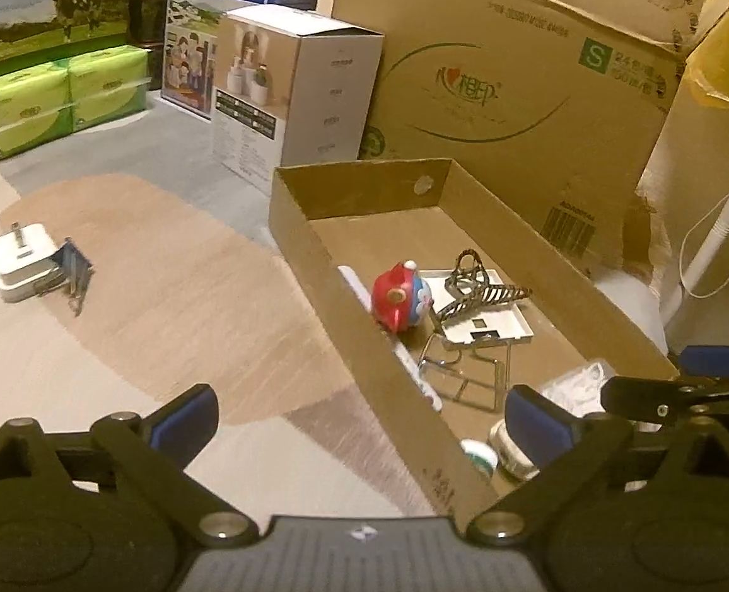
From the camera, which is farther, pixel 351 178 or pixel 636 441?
pixel 351 178

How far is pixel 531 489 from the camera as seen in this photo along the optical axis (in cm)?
7.0

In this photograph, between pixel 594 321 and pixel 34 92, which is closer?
pixel 594 321

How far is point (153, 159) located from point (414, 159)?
0.314 meters

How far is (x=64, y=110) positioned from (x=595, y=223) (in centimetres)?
66.1

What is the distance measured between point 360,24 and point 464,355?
1.281ft

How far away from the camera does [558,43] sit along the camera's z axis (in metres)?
0.380

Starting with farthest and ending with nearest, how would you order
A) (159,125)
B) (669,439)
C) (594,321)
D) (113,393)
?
(159,125) → (594,321) → (113,393) → (669,439)

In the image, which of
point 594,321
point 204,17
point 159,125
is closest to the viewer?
point 594,321

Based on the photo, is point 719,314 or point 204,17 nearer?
point 204,17

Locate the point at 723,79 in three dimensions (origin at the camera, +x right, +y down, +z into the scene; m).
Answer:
(0.635, -0.373, 0.582)

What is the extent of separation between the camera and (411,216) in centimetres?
51.6

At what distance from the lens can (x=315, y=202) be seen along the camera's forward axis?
0.456 metres

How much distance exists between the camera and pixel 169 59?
1.989ft

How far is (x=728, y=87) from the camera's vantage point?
584 mm

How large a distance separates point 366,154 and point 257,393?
14.35 inches

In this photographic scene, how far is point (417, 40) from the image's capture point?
1.499ft

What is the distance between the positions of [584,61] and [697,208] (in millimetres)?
668

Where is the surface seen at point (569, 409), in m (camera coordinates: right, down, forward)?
(0.150, 0.085, 0.316)

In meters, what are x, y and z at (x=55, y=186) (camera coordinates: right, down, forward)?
(-0.342, -0.117, 0.429)

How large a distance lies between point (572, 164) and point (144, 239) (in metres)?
0.426

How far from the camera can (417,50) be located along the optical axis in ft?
1.520

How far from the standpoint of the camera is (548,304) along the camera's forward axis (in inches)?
16.80
